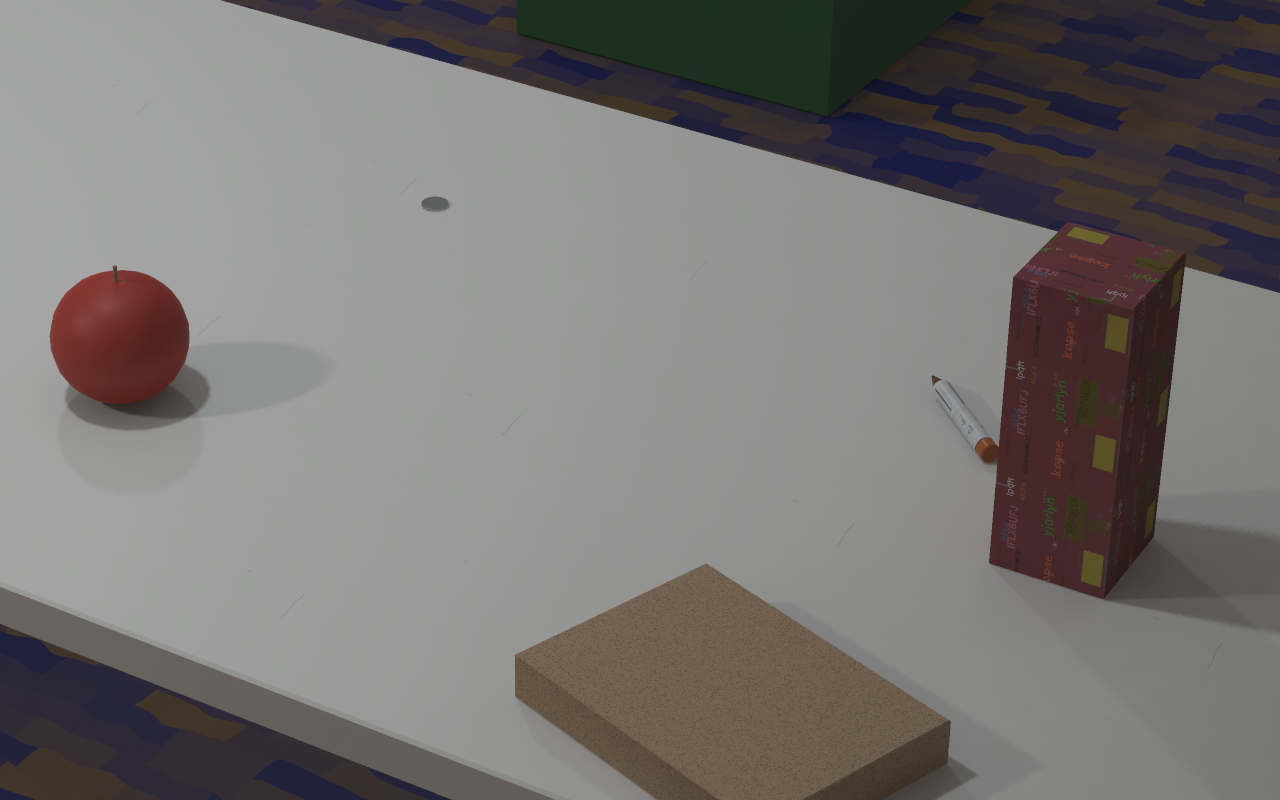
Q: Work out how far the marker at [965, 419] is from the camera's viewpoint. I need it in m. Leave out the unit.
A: 2.0
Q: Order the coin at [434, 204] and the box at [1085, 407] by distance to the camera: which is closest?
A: box
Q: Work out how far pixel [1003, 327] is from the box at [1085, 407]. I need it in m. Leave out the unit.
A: 0.3
